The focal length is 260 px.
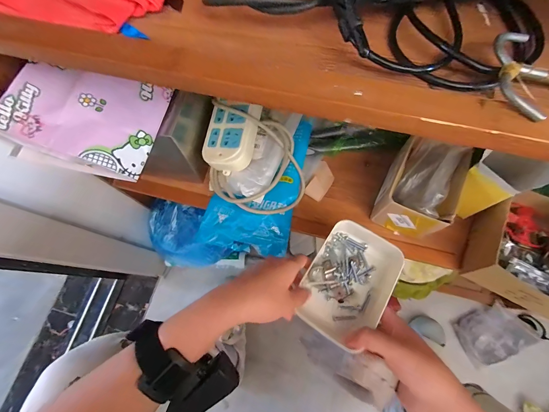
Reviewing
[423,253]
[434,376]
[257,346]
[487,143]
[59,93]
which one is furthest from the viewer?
[257,346]

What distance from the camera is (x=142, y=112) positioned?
30.7 centimetres

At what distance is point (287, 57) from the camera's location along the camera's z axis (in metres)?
0.152

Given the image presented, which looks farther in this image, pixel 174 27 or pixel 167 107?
pixel 167 107

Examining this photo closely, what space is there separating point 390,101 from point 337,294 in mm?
249

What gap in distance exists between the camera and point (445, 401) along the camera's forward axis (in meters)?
0.233

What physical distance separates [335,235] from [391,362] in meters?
0.152

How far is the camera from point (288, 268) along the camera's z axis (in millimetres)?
271

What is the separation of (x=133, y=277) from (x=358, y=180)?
2.280 ft

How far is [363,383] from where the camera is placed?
25.9 cm

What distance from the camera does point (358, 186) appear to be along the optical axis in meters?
0.451

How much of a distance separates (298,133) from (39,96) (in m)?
0.349

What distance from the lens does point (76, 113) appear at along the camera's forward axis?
10.87 inches

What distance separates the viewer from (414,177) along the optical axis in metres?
0.396

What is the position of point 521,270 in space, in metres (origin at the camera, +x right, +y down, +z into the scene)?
(0.330, 0.086, 0.344)

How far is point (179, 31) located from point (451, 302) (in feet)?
2.623

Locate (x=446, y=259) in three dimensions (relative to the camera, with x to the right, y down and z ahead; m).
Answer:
(0.262, 0.082, 0.394)

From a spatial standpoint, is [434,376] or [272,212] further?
[272,212]

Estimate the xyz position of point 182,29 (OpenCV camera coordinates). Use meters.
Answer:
(-0.059, -0.113, 0.165)

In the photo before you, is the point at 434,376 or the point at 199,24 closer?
the point at 199,24

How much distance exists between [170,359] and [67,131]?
25.6cm

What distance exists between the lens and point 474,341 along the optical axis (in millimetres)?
630

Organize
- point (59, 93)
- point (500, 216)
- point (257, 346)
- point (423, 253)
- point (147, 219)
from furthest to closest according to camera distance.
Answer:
point (257, 346) > point (147, 219) > point (423, 253) > point (500, 216) > point (59, 93)
